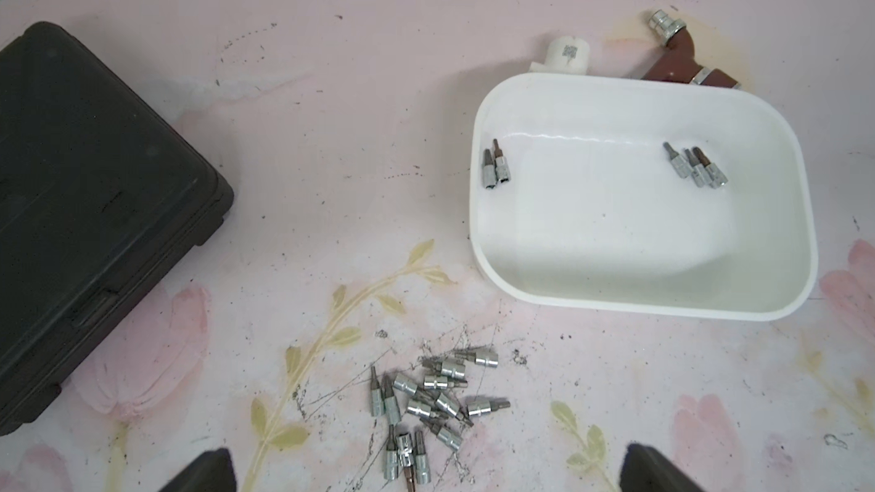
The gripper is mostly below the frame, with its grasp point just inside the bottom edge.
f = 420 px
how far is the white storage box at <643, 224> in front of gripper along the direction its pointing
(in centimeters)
25.9 centimeters
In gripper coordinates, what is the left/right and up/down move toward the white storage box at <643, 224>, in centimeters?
18.4 centimeters right / 6.2 centimeters down
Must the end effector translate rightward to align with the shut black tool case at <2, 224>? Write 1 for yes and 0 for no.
0
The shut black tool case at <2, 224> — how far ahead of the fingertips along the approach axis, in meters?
0.188 meters
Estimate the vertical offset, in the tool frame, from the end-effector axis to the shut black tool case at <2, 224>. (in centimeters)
2.9 centimeters down
